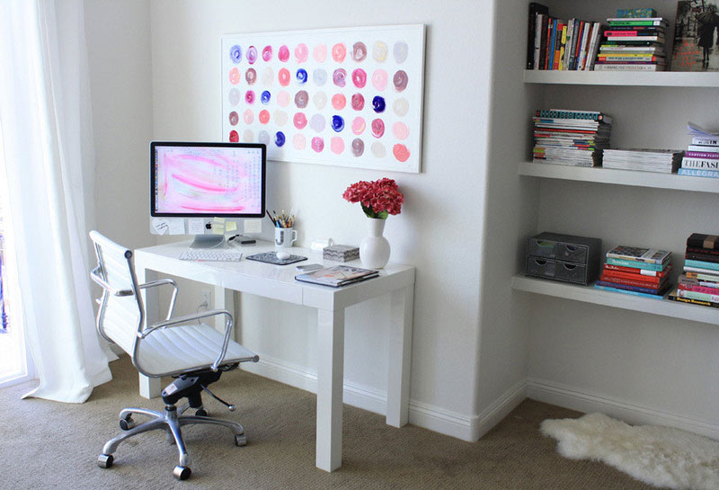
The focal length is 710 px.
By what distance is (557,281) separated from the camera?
122 inches

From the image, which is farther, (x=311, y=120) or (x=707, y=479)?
(x=311, y=120)

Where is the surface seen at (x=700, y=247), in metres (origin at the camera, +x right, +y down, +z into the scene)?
(1.34, 0.01, 2.77)

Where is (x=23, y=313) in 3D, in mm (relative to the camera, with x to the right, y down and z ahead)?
(-1621, 330, 3406)

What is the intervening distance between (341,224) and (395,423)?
0.94 m

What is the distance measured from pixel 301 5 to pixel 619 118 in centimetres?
152

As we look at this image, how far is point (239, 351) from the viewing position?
2.76 meters

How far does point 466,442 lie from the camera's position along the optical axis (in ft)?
9.86

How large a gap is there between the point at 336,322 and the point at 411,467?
67cm

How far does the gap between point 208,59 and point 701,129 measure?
7.74 feet

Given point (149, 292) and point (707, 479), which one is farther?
point (149, 292)

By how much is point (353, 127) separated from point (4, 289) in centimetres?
226

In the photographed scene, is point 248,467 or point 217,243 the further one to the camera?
point 217,243

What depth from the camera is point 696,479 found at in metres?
2.68

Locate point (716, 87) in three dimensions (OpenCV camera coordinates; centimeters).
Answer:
(141, -62, 279)

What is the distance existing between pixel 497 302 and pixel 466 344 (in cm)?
24

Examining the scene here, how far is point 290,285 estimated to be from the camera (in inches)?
108

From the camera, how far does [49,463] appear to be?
2764 mm

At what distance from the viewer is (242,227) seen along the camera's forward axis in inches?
135

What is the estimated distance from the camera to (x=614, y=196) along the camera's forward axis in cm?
315

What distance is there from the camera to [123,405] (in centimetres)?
328
